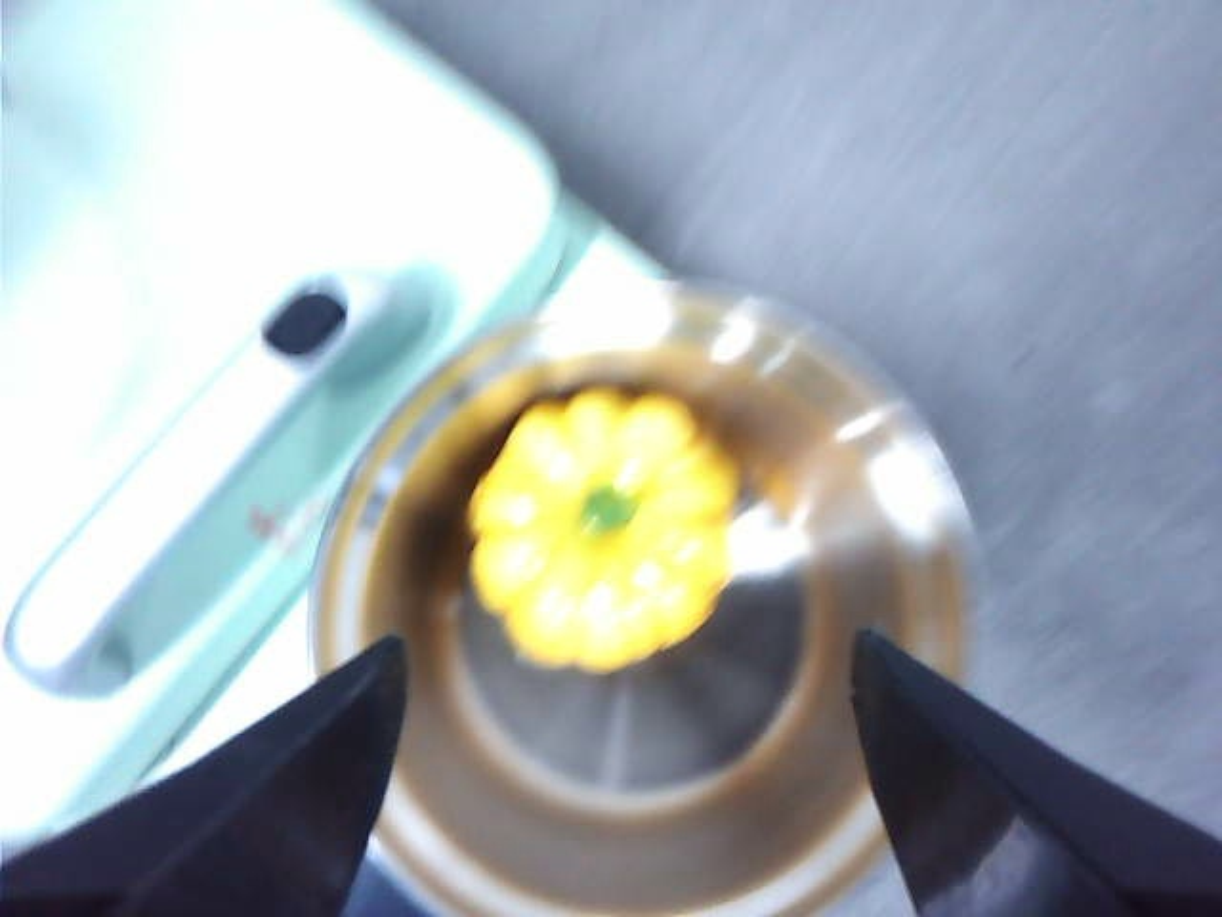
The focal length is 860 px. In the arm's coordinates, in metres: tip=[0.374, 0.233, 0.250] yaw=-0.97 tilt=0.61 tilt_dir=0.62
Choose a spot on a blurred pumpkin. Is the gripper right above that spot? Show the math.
Blurred pumpkin: pixel (602, 528)
Where the gripper would land: (632, 664)
Offset right in the image ≈ -0.008 m
Offset up in the image ≈ 0.036 m
Image right, in the arm's axes = (cos(yaw), sin(yaw)) = (cos(-0.97), sin(-0.97)) = (0.565, -0.825)
Image up, in the arm's axes = (-sin(yaw), cos(yaw)) = (0.825, 0.565)
Move = offset right * image right + offset up * image up = -0.008 * (0.565, -0.825) + 0.036 * (0.825, 0.565) = (0.025, 0.027) m
Target = tip + move = (0.374, 0.233) + (0.025, 0.027) = (0.399, 0.260) m
Length of the move = sqrt(0.025^2 + 0.027^2) = 0.037 m
Lined up (within 0.02 m)? 0.037 >= 0.02, so no
